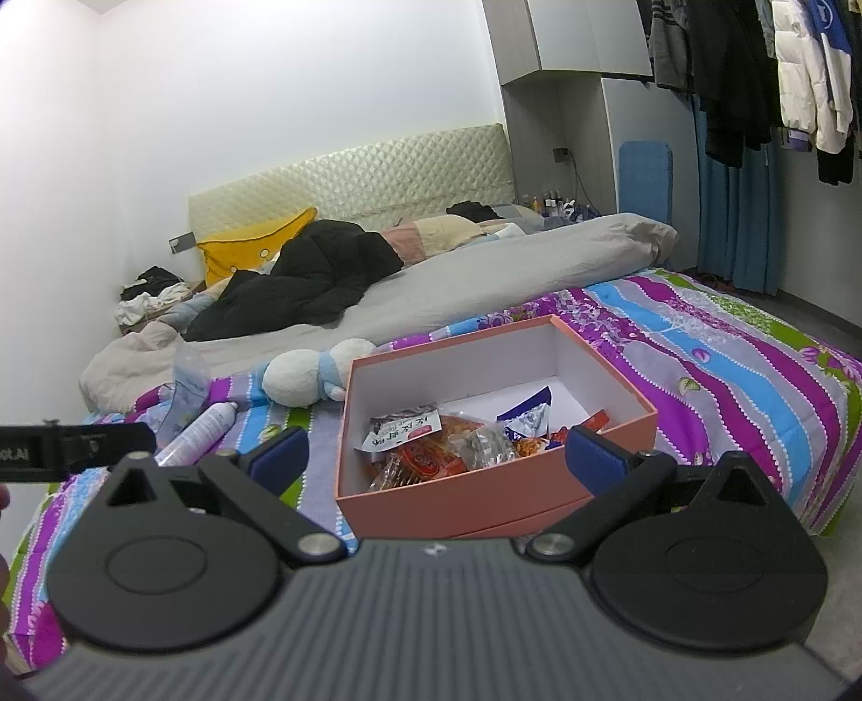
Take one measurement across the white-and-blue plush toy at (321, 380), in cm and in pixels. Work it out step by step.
Physical span ≈ 9.1 cm
Opposite edges: (315, 351), (325, 399)
Span in the image = √((325 − 315)² + (399 − 351)²) = 49 px
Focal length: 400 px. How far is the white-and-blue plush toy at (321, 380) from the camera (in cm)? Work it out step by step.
Distance from the camera = focal length × physical span ÷ span in the image = 400 × 9.1 ÷ 49 = 74.3 cm
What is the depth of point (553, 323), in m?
0.64
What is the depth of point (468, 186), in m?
2.13
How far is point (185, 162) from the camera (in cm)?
179.9
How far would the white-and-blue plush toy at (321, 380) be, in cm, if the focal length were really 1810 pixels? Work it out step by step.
Distance from the camera = focal length × physical span ÷ span in the image = 1810 × 9.1 ÷ 49 = 336.1 cm
